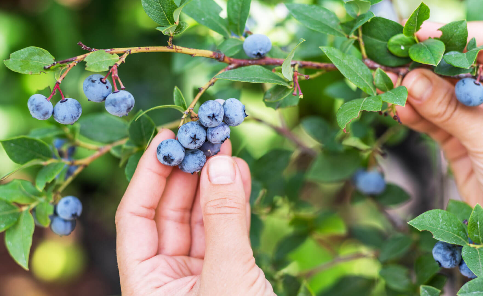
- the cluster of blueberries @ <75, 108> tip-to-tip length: 2 inches
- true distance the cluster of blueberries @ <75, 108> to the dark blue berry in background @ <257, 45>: 4 inches
